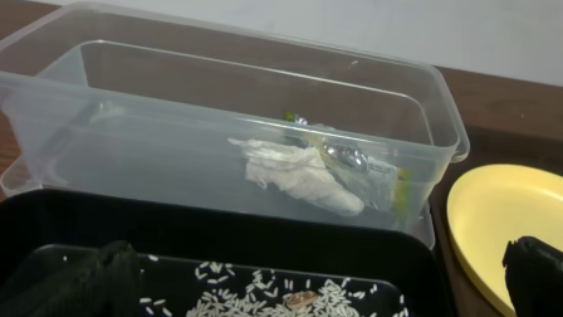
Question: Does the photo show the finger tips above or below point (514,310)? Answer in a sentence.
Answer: In the photo, the finger tips are above point (514,310).

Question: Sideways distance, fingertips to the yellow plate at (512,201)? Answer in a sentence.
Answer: Lining my fingers up with the yellow plate at (512,201) takes a sideways move of 17.2 centimetres to the right.

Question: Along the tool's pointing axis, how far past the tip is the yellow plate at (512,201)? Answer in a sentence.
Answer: The approach-axis offset between the TCP and the yellow plate at (512,201) is 22.6 centimetres.

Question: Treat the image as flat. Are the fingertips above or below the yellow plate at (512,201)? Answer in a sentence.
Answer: The fingertips appear below the yellow plate at (512,201) in the image.

